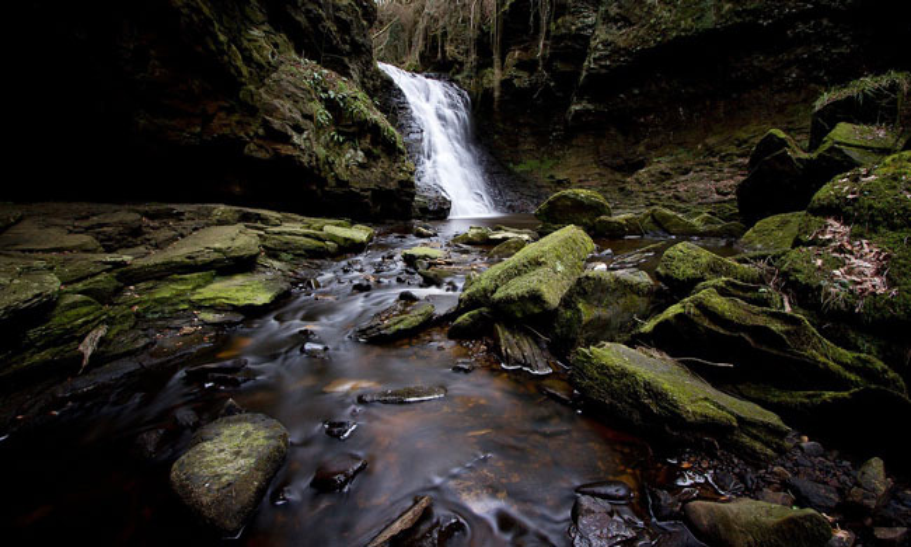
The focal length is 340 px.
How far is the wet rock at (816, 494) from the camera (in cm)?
178.9
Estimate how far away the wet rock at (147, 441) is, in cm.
238.3
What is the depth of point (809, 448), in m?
2.091
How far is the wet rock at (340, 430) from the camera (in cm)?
255.7
